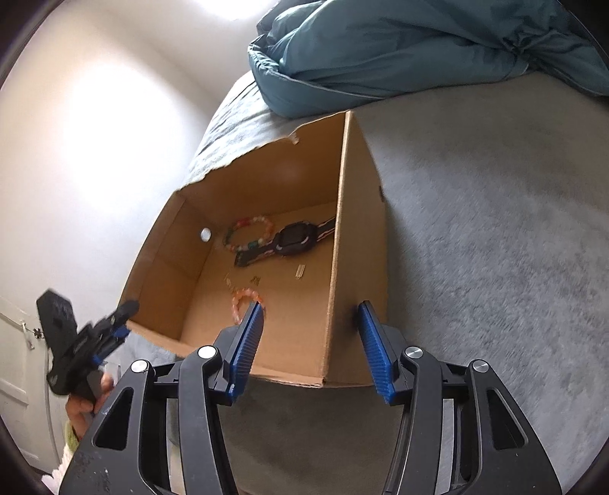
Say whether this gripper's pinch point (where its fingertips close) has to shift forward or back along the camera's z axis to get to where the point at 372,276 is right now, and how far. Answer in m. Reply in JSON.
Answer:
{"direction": "forward", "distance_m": 0.036}

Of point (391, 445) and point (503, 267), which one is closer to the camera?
point (391, 445)

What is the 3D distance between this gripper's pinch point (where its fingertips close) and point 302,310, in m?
0.107

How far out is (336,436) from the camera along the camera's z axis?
0.495ft

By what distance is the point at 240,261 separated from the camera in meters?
0.311

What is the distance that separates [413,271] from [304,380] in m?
0.148

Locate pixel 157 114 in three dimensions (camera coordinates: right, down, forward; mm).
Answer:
(-1128, -1010, 1235)

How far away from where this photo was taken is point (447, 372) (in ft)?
0.230

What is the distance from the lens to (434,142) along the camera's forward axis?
0.851 feet

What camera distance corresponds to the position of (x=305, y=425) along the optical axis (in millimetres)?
169

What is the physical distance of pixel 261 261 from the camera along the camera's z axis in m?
0.293

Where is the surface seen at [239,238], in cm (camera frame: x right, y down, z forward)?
(-10.5, -1.9, 33.9)

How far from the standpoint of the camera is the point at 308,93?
15.43 inches

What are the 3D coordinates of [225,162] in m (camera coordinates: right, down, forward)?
(-0.219, -0.231, 0.550)

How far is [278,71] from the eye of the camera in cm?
41.0

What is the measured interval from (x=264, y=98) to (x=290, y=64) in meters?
0.162

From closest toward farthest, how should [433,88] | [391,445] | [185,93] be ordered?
[391,445], [433,88], [185,93]

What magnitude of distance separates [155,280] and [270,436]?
253mm

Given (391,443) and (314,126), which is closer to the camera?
(391,443)

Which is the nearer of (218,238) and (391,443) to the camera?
(391,443)

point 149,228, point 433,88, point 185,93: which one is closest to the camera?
point 433,88

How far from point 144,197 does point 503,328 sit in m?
1.657

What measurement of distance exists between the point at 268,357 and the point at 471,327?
0.192 meters

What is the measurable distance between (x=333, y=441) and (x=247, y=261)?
23.6cm

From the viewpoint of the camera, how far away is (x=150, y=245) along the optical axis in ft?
0.924

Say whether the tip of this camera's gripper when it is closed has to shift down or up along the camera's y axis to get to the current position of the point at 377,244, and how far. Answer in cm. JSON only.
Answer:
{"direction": "up", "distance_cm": 4.2}

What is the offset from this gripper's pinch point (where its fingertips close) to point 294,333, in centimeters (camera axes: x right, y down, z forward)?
(-1.6, 4.5, 9.4)
